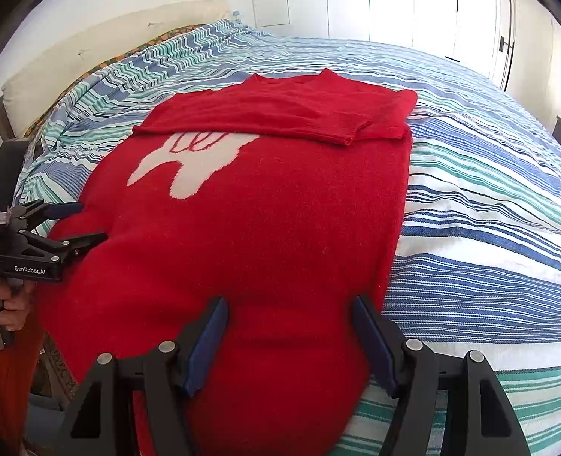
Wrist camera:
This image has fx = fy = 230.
**Camera-to-pixel column 410, row 134 range?**
17.6 cm

**Please give distance of pixel column 415, row 190 from pixel column 212, row 369.**
15.8 cm

**Is pixel column 329, row 109 in front of pixel column 391, row 334, as seen from the camera? Return a boolean.**
false

